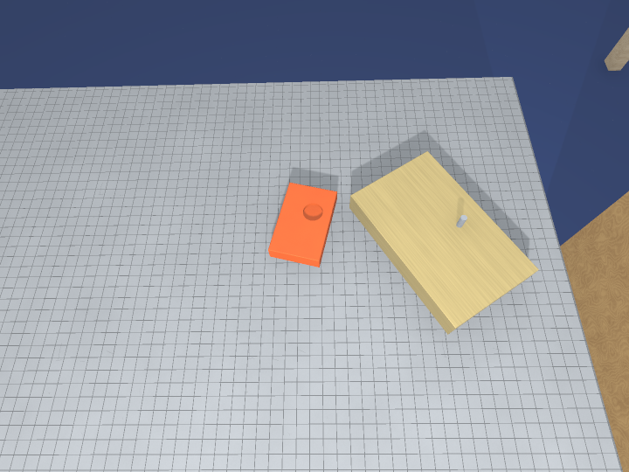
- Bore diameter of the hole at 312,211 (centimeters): 1.7 cm
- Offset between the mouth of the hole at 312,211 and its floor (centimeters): 0.4 cm
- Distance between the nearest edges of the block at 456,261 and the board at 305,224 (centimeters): 1.3 cm
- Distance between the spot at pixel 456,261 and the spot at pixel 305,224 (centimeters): 12.7 cm
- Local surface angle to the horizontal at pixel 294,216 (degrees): 0 deg
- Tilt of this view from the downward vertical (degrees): 25 deg
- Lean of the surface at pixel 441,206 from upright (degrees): 90 deg
